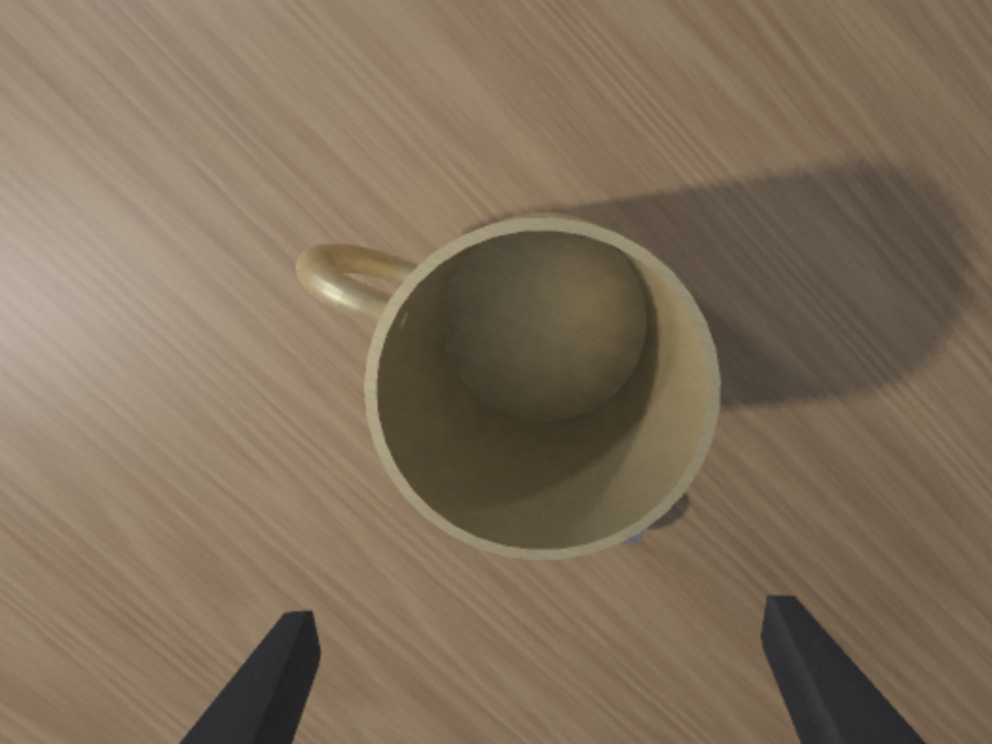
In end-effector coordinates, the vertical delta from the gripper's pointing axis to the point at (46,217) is 2.1 centimeters up.
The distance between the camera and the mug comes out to 27.5 centimeters.
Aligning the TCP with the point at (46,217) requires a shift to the left.
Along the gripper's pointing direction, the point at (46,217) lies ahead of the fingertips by 19.7 centimeters.
